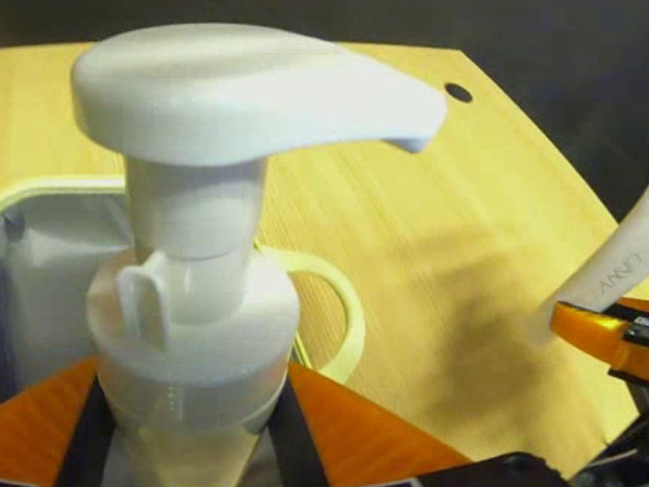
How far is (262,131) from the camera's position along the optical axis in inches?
2.56

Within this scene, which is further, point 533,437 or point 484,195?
point 484,195

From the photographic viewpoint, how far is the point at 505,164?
61.7cm

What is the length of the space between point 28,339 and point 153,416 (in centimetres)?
26.4

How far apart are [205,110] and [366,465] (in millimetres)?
94

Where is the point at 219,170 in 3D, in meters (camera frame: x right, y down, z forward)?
(-0.017, -0.013, 0.074)

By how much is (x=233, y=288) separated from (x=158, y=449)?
72mm

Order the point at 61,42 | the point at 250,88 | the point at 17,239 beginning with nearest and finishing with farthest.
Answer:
the point at 250,88
the point at 17,239
the point at 61,42

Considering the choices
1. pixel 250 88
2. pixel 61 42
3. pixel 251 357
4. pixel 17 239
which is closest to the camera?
pixel 250 88

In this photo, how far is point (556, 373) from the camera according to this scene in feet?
1.479

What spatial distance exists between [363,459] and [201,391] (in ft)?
0.143

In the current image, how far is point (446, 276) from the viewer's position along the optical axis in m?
0.455

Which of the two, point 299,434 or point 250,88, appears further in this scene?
point 299,434

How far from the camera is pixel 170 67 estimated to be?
0.063 meters

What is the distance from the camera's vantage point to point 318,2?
566 mm

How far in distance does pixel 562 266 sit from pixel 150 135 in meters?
0.591

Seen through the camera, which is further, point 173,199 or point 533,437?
point 533,437

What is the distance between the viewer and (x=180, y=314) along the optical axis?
0.093 metres

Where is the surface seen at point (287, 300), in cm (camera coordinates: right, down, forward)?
(-0.8, 1.5, 10.9)

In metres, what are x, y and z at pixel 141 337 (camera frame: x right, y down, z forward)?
(-0.037, 0.024, 0.094)

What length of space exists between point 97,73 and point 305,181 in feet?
1.253

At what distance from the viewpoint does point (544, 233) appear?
1.865 feet

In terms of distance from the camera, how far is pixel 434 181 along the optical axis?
1.727 feet
